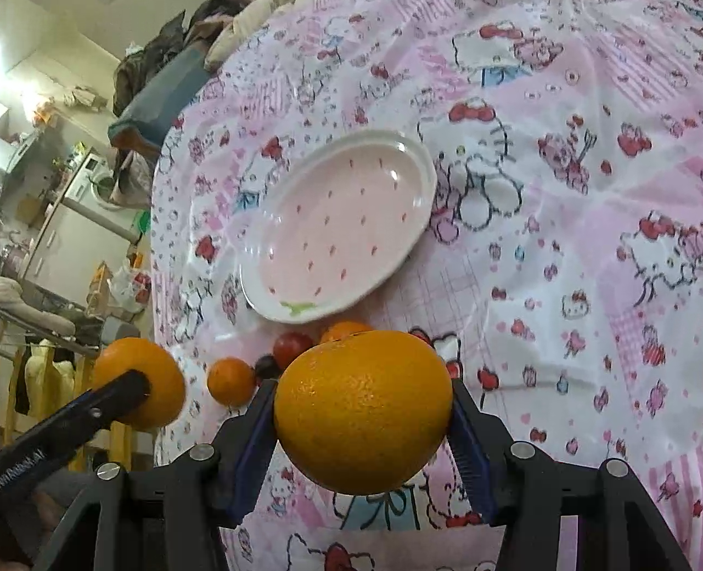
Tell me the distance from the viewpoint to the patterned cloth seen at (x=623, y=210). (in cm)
16.2 cm.
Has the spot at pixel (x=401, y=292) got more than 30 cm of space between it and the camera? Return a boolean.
False
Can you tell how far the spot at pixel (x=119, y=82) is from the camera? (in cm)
67.6 cm.
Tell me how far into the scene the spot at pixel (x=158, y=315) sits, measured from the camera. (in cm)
46.6 cm.
